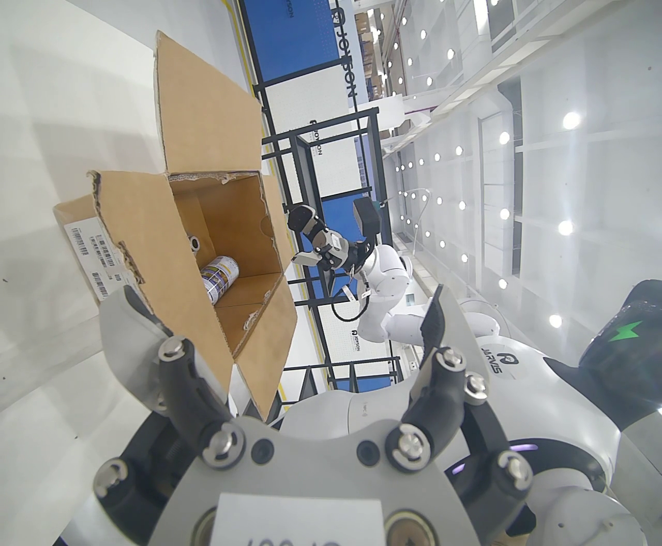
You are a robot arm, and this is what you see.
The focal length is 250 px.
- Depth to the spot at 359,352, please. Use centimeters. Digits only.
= 386
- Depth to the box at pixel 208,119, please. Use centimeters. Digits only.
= 28
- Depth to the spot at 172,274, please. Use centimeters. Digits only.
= 20
